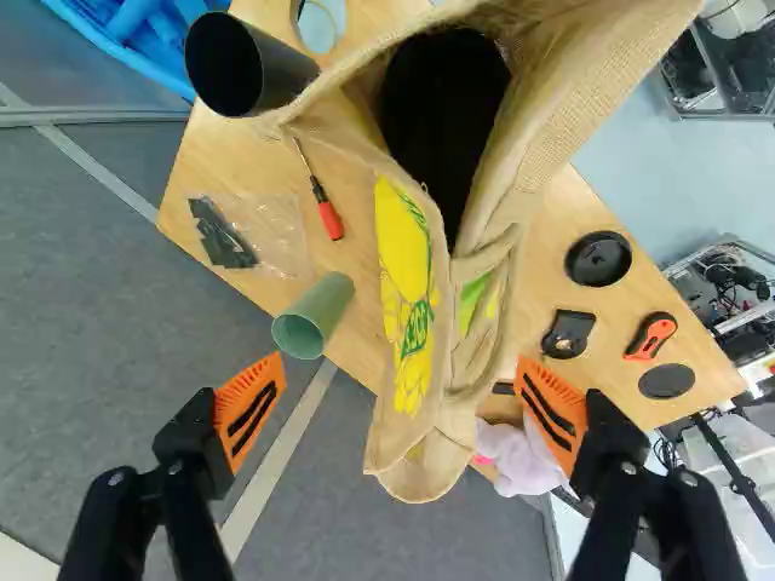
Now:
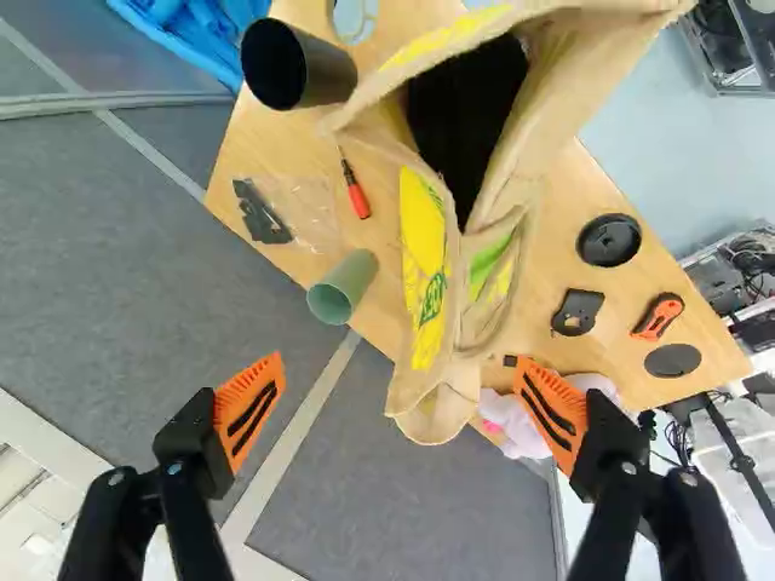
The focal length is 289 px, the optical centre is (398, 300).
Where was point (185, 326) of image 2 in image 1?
[127, 367]
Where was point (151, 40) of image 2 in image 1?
[110, 56]
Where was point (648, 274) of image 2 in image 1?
[639, 293]
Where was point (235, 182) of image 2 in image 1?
[191, 200]
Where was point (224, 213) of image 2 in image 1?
[179, 235]
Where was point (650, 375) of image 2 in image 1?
[645, 397]
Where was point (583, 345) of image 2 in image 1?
[575, 368]
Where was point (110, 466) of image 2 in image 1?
[29, 548]
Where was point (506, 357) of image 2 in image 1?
[497, 385]
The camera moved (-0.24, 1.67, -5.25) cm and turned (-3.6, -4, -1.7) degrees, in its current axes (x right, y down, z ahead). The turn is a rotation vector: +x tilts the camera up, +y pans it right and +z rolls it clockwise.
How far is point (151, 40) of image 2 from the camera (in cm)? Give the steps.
Match in image 1: (110, 56)
Lens distortion: too large to triangulate
Depth ≈ 95.3 cm
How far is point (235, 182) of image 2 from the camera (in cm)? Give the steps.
Match in image 1: (191, 200)
Lens distortion: small
Corrected for the turn = (191, 200) rotated by (3.6, 4, 1.7) degrees = (219, 179)
Shift in x = 219 - 235 = -16 px
Pixels from centre = 219 - 398 = -179 px
Depth = (focal length * move right - pixels from centre * move ahead) / shift = (289 * (-0.24) - (-179) * (-5.25)) / (-16) = (-69.36 - 939.75) / (-16) = -1009.11 / (-16) = 63.1 cm
